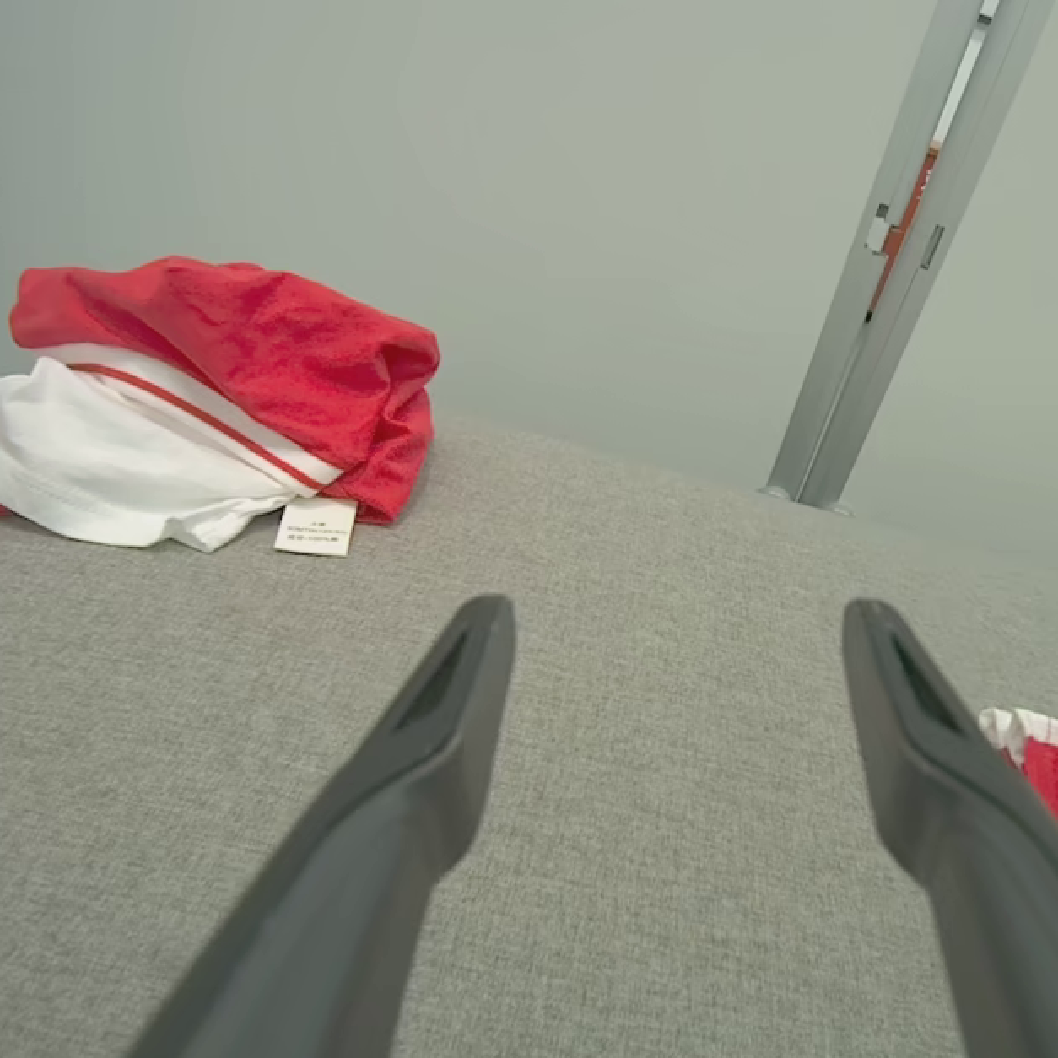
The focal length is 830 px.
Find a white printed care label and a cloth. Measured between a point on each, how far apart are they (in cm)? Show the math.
White printed care label: at (319, 517), depth ~ 32.2 cm
Cloth: at (221, 394), depth ~ 31.2 cm
Gap in the image plane ~ 5.7 cm
Depth gap = 32.2 - 31.2 = 1.0 cm
Straight-line distance = sqrt(gap in the image plane**2 + depth gap**2) = sqrt(5.7**2 + 1.0**2) = 5.8 cm
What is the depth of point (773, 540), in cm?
41.2
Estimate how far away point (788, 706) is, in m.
0.30
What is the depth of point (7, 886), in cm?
18.7
